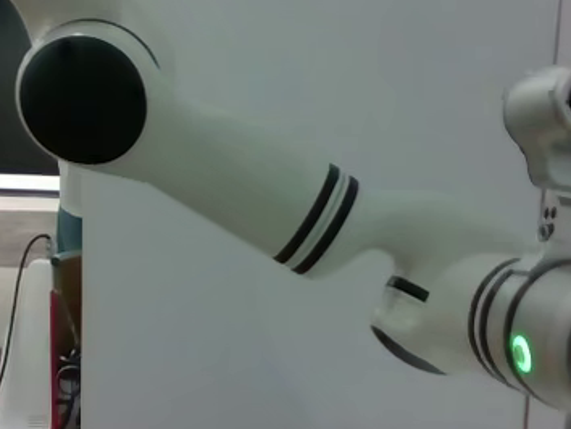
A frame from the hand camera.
distance from the spot at pixel (126, 300) to the spot at pixel (228, 78)? Answer in cm. Approx. 18.7 cm.
Estimate depth: the spot at pixel (126, 300). Answer in cm. Approx. 74.5 cm.
From the camera, how far is the spot at pixel (299, 10)? Answer in cm. Approx. 72.8 cm.
dist the spot at pixel (494, 423) to the spot at pixel (292, 95)? Answer in cm. Approx. 29.6 cm.
